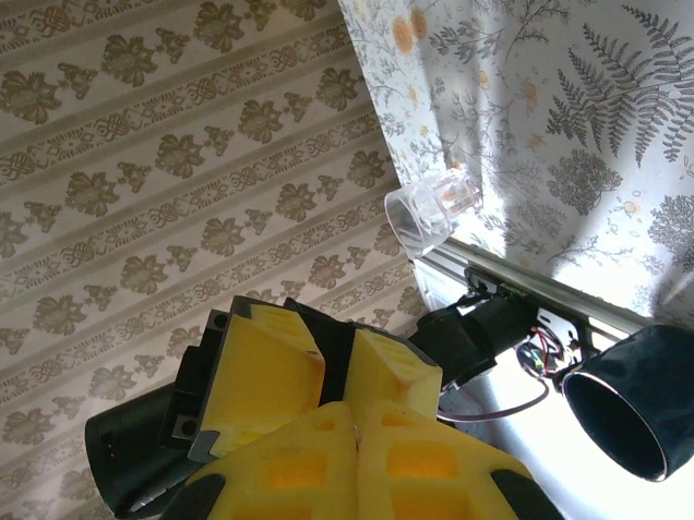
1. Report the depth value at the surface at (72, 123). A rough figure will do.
Estimated at 59 cm.
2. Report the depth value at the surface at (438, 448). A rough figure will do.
Estimated at 7 cm.
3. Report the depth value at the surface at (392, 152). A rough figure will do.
Estimated at 65 cm.
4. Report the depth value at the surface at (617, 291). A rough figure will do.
Estimated at 36 cm.
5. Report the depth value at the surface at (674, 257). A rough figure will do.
Estimated at 30 cm.
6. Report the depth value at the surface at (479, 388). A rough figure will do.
Estimated at 80 cm.
